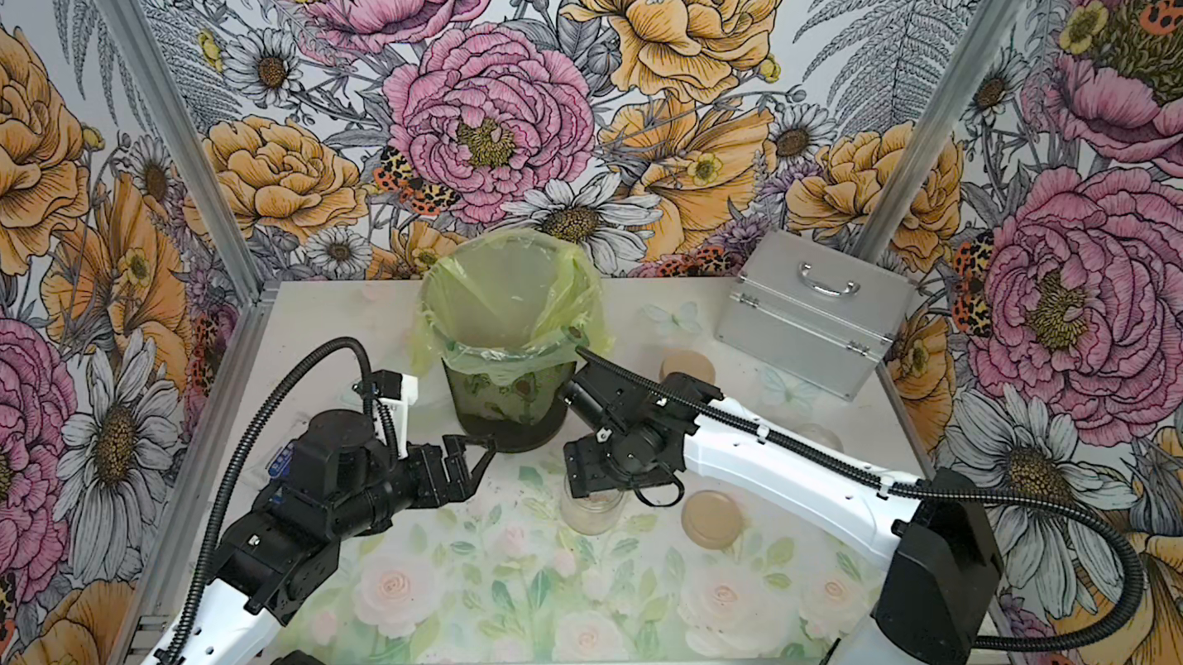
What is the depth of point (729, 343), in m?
1.148
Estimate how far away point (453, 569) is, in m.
0.880
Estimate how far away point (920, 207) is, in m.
1.067
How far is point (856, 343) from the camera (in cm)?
97.8
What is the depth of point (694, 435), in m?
0.551
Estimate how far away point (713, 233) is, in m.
1.193
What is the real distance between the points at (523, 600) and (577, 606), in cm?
7.3
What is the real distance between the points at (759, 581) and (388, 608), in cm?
51.2
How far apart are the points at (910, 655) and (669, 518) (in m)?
0.450
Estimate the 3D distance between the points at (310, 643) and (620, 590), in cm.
41.6
